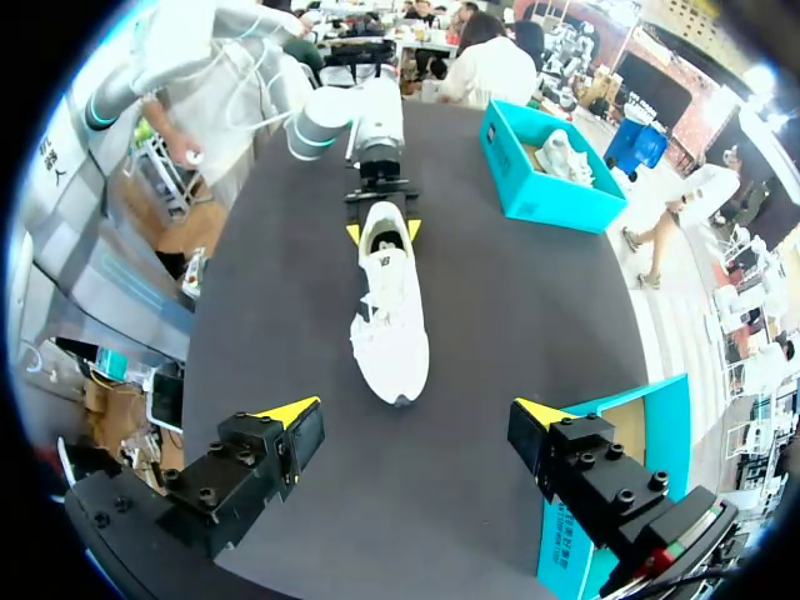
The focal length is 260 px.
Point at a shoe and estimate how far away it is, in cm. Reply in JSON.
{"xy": [388, 328], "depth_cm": 34.7}
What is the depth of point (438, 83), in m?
1.67
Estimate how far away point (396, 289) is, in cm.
36.1
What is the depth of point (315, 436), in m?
0.09
